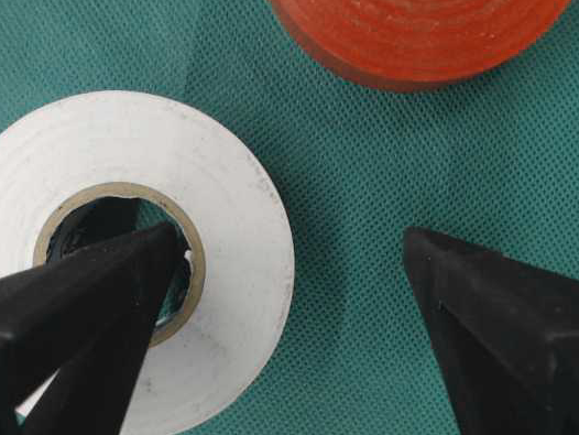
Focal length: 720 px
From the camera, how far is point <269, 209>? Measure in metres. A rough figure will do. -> 0.15 meters.
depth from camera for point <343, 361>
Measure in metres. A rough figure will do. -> 0.17 meters.
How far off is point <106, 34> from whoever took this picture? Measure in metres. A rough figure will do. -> 0.17 meters.
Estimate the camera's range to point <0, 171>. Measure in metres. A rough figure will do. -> 0.15 meters.
